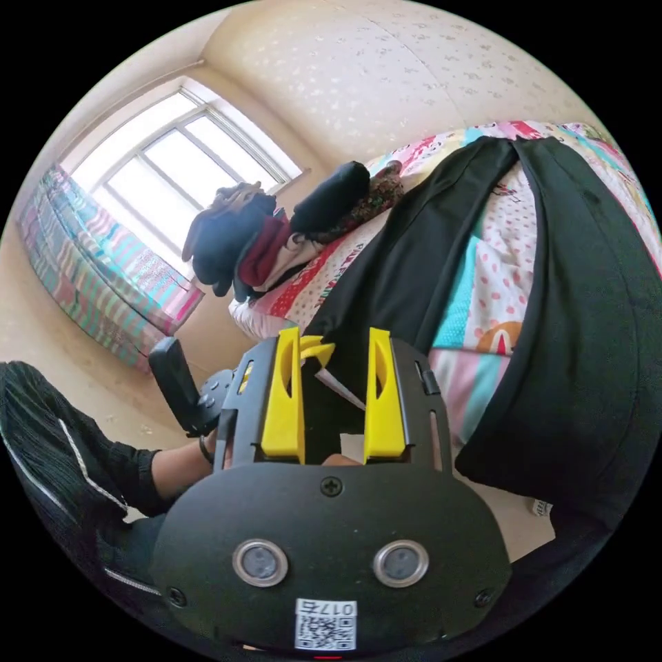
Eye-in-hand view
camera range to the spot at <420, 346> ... 7 inches
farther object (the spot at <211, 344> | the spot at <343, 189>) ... The spot at <211, 344>
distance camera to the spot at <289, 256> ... 23 inches
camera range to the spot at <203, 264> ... 19 inches
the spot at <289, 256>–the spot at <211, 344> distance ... 48 inches
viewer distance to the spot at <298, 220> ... 21 inches
